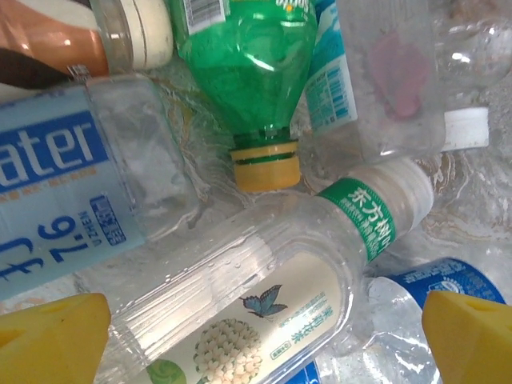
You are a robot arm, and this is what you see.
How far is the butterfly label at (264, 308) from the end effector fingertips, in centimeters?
0.7 centimeters.
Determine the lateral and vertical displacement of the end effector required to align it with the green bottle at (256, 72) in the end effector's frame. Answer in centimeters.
0.3 centimeters left, then 6.1 centimeters up.
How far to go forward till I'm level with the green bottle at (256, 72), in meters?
0.061 meters.
